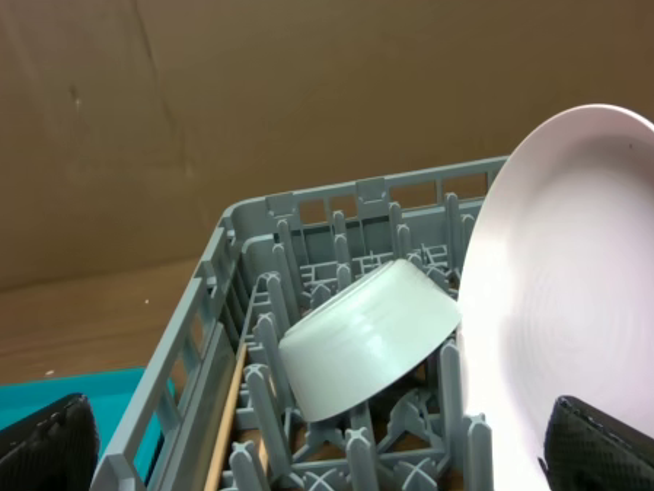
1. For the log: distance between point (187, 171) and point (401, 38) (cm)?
29.7 centimeters.
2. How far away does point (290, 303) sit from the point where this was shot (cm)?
44.2 centimeters.
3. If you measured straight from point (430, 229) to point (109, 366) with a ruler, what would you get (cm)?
34.1 centimeters.
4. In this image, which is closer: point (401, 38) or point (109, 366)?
Point (109, 366).
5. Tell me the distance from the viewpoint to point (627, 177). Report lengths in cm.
19.9 centimeters.
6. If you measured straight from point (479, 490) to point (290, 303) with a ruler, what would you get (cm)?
25.7 centimeters.
